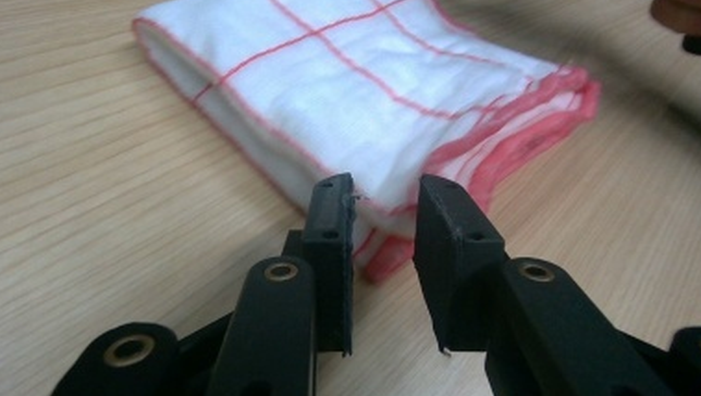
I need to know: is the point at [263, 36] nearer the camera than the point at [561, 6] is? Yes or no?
yes
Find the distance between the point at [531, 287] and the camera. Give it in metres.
0.065 metres
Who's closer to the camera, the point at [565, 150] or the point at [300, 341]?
the point at [300, 341]
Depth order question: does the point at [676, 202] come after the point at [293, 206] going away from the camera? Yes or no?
yes
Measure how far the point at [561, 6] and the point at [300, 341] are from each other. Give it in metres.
0.319 metres
